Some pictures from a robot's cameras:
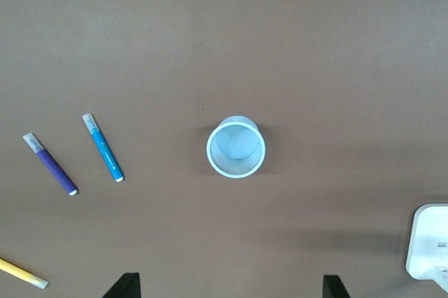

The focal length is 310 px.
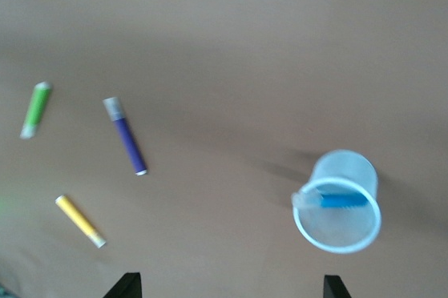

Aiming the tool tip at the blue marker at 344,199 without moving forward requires 4.6 inches right and 0.1 inches up.
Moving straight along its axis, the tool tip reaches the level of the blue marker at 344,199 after 7.9 inches.
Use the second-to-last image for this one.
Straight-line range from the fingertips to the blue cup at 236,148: 16.6 inches.
